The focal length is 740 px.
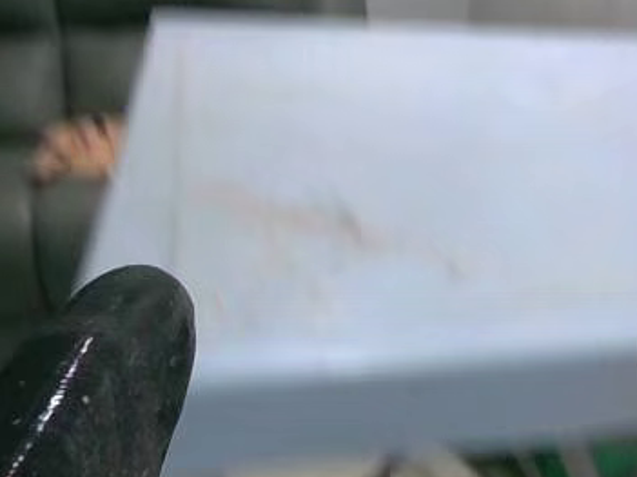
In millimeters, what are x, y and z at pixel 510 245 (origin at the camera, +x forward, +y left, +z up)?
(337, -90, -3)

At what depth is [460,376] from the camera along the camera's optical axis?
0.830 feet

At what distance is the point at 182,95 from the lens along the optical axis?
57.8 cm

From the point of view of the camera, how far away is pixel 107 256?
30.9cm

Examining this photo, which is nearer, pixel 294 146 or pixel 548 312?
pixel 548 312

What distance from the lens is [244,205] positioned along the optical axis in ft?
1.209

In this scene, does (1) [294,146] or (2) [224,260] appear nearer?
(2) [224,260]

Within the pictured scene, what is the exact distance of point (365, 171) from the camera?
1.408ft

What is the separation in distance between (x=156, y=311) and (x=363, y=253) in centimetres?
23.9

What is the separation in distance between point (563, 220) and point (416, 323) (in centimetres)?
13.7

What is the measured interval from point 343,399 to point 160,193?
0.170 meters

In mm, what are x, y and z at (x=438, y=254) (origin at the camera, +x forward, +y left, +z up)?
(326, -54, -7)

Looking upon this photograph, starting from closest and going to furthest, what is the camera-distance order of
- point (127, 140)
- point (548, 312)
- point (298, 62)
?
point (548, 312) < point (127, 140) < point (298, 62)

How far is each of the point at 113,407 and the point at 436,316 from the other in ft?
0.704

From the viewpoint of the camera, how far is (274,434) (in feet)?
0.852

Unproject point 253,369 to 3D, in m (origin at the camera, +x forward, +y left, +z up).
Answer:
(0.253, 0.022, -0.045)

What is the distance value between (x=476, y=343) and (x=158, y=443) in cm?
18.6

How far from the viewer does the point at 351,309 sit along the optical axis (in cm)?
28.0

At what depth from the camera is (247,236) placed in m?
0.335

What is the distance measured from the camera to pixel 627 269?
31.6 centimetres

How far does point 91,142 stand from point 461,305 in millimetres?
1065

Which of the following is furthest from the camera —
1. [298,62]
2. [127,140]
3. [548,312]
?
[298,62]
